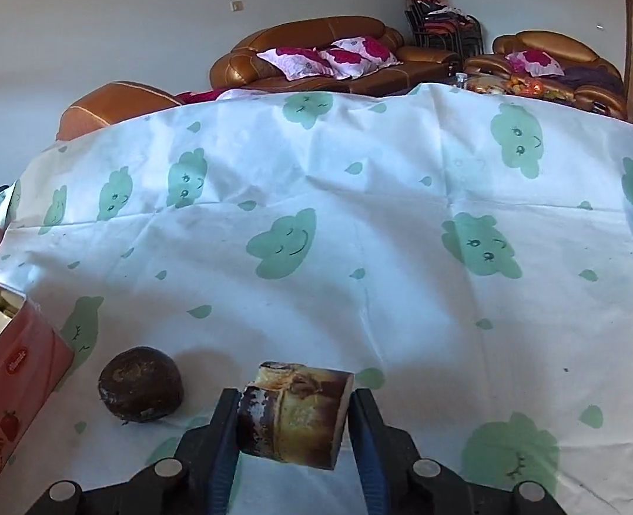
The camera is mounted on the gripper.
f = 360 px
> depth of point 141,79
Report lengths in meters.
2.070 m.
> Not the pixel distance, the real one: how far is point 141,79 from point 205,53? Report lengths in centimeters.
53.4 cm.
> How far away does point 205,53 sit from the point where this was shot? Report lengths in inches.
91.4 in.
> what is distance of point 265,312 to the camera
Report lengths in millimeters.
184 mm.
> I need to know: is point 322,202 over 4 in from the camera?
Yep.
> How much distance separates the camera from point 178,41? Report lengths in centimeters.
213.4 cm.
